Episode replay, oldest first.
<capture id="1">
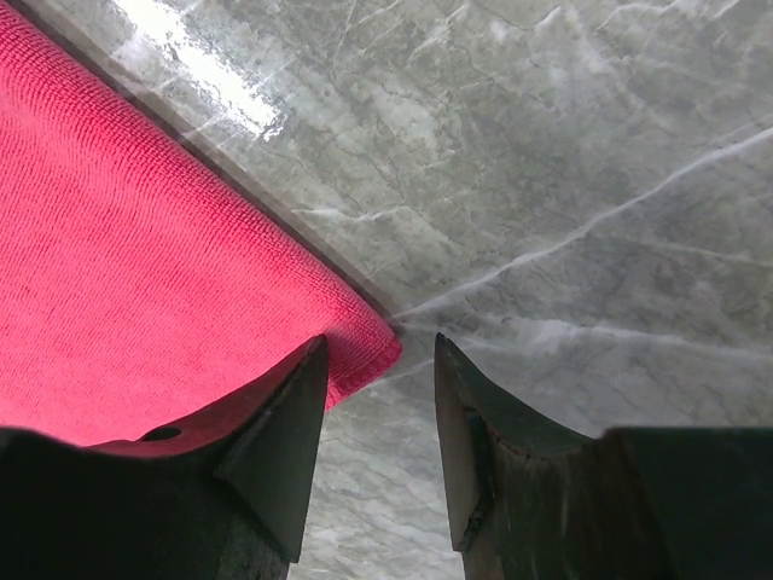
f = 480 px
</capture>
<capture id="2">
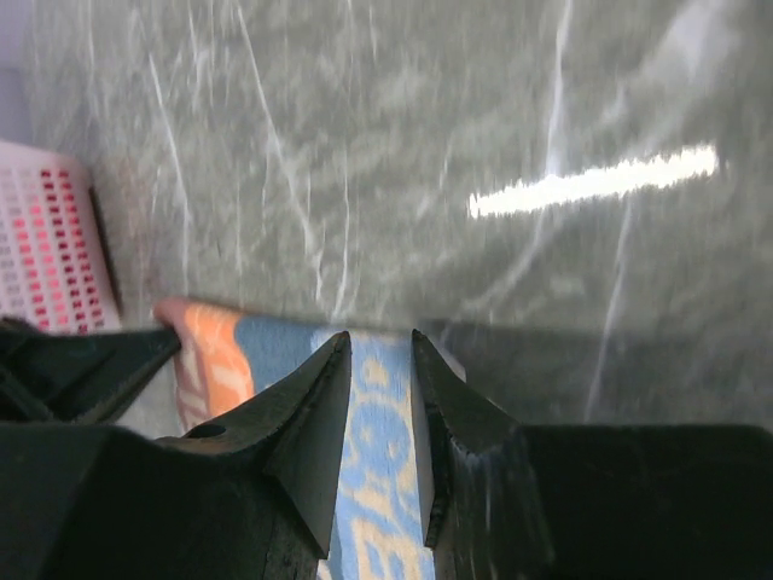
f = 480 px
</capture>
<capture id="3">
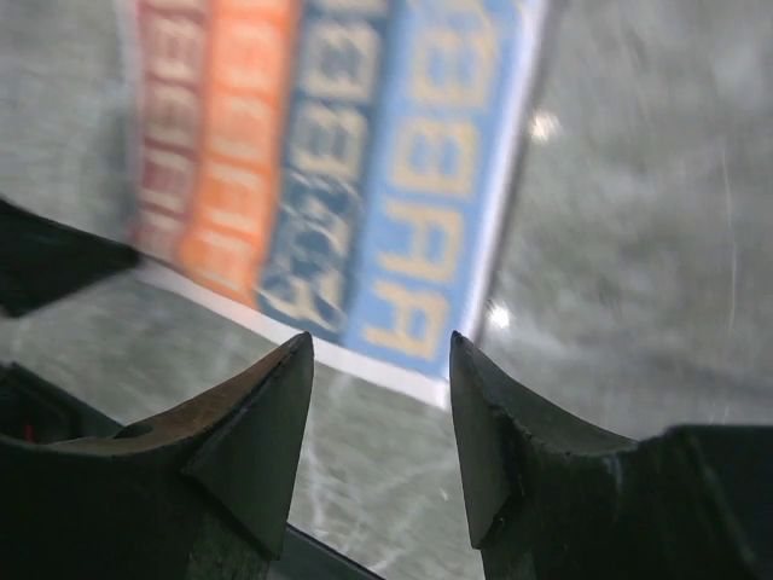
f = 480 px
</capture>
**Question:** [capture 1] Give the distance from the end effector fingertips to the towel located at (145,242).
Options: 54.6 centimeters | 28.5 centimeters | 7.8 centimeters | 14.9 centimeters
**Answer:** 7.8 centimeters

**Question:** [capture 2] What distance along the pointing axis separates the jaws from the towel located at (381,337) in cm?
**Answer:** 1.2 centimeters

